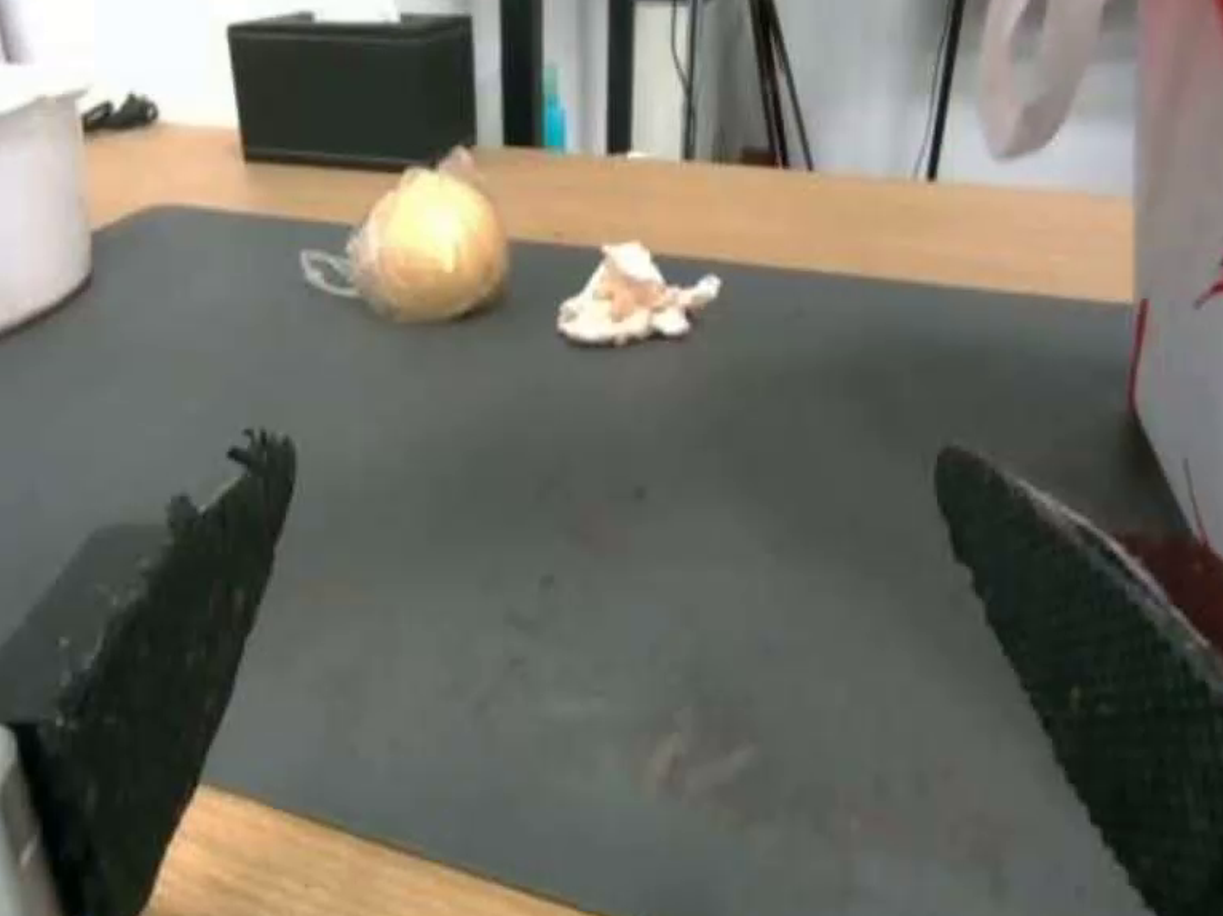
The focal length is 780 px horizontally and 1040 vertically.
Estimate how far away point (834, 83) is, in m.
2.691
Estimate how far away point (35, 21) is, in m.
0.954
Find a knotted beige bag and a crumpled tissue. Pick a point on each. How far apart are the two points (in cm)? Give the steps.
Knotted beige bag: at (428, 246), depth ≈ 43.9 cm
Crumpled tissue: at (634, 294), depth ≈ 42.9 cm
Offset in the image plane ≈ 11.7 cm
Depth offset = 43.9 − 42.9 = 1.0 cm
Straight-line distance = √(offset in the image plane² + depth offset²) = √(11.7² + 1.0²) = 11.7 cm
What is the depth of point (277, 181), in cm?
71.3
